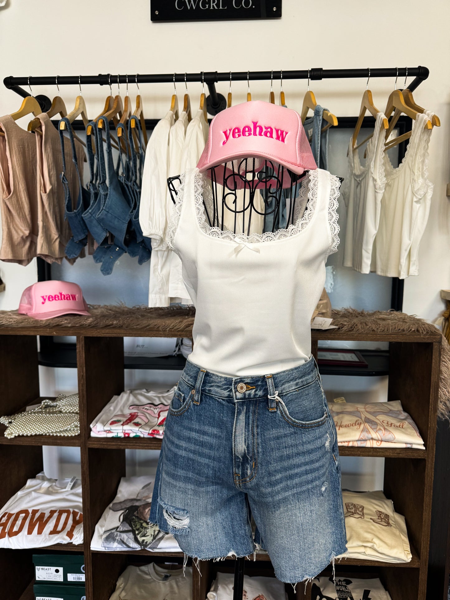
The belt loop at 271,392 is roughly 1.3 cm across.
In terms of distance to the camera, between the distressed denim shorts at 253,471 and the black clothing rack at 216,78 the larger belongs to the black clothing rack.
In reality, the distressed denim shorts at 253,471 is 41.3 cm wide.
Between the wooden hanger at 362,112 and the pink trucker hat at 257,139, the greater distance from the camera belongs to the wooden hanger.
